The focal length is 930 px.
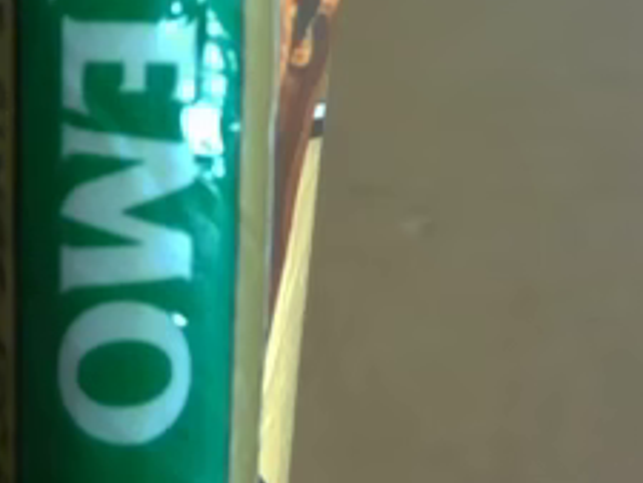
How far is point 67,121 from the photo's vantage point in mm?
50

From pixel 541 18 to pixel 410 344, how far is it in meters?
0.168

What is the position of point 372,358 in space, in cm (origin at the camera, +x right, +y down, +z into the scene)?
(1.9, 4.9, 41.3)

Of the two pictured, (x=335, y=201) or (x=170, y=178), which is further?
(x=335, y=201)

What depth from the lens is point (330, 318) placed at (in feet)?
1.299

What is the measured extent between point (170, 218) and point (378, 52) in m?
0.242

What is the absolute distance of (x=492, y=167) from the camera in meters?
0.315

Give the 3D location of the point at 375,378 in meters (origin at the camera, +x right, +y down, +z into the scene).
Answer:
(0.021, 0.059, 0.424)

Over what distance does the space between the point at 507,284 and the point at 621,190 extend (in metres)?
0.061

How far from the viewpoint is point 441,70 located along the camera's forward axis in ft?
0.945

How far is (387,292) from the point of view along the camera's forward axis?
37.5 centimetres

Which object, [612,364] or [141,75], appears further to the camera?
[612,364]

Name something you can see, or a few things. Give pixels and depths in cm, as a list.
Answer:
- pasta packet (118, 104): 5.0 cm

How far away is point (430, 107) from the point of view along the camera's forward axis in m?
0.299

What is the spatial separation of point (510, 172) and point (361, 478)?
23.7cm

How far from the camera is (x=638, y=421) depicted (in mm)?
413

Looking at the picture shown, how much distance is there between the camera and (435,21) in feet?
0.900
